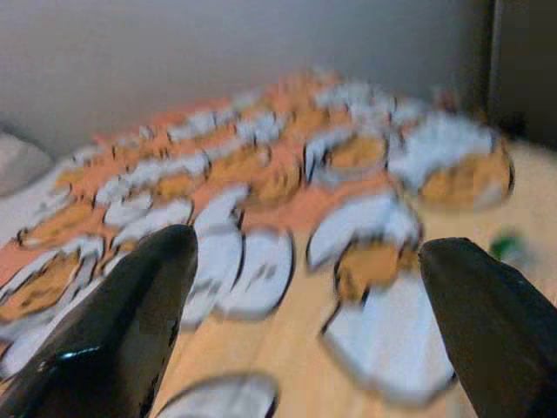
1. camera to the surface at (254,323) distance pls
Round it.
~0.33 metres
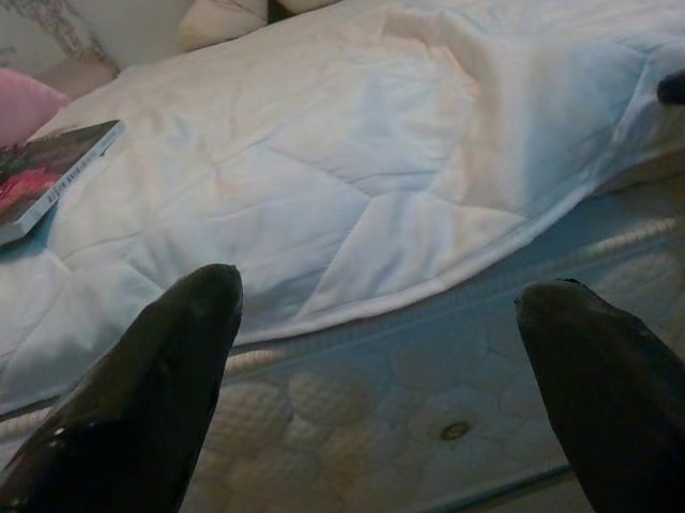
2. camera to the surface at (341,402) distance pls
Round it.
~0.29 metres
